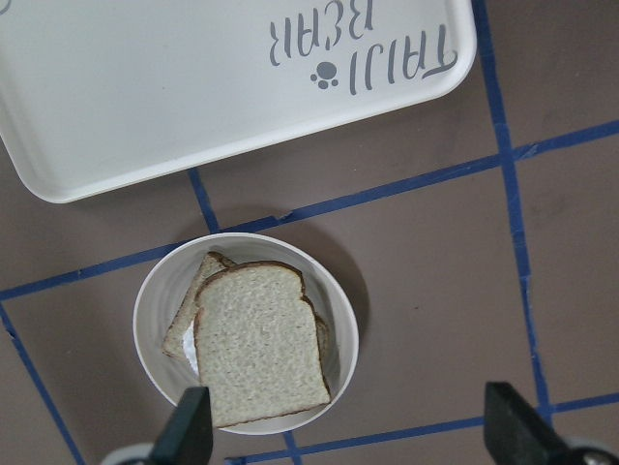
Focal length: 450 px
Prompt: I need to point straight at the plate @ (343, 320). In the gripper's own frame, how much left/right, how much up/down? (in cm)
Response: 1.5 centimeters to the right, 3.8 centimeters down

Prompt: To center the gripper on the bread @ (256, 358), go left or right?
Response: Left

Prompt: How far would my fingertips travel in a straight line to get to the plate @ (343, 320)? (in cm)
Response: Roughly 22.6 centimeters

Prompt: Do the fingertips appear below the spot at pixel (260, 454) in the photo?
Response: No

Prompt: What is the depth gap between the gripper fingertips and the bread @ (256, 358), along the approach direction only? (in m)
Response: Roughly 0.208 meters

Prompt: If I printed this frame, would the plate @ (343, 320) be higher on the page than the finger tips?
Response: Yes

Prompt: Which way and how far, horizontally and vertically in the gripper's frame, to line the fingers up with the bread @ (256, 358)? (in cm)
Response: 5.8 centimeters to the left, 6.6 centimeters down

